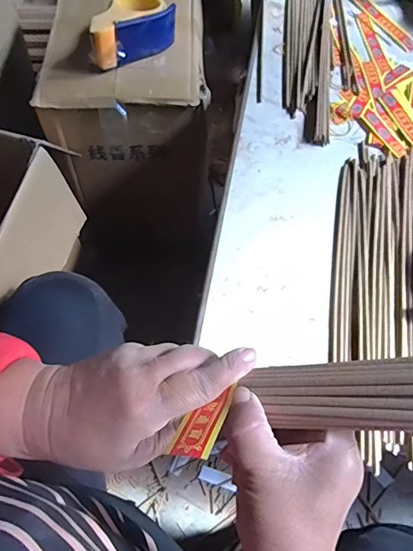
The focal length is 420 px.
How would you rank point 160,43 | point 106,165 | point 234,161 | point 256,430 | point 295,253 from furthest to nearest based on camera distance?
point 106,165, point 160,43, point 234,161, point 295,253, point 256,430

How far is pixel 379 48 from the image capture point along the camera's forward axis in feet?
2.220

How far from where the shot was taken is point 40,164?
56.2cm

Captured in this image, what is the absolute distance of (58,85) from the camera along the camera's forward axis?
65.1cm

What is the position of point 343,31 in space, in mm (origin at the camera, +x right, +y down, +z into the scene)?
(209, -375, 685)

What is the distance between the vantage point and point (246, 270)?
0.484 metres

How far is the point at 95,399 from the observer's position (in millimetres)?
221

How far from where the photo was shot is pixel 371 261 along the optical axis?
498mm

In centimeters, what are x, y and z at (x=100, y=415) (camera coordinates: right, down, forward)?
(-5.7, 7.5, 21.6)

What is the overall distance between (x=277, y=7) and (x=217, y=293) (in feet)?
1.709

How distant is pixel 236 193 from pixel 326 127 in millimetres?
163

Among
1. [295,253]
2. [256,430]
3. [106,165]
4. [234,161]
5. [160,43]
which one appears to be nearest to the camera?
[256,430]

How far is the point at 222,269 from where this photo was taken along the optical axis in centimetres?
48.1

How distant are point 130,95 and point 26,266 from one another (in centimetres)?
31.0

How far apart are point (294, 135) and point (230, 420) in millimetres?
470

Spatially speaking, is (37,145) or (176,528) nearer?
(37,145)

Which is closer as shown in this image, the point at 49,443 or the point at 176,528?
the point at 49,443

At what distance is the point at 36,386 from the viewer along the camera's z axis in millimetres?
235

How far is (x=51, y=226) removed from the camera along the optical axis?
59.5 cm

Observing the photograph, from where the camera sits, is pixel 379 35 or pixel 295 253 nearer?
pixel 295 253

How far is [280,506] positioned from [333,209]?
40.1 centimetres

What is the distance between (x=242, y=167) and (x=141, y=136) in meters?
0.239

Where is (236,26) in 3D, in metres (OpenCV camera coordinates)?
(0.087, -0.765, 1.350)
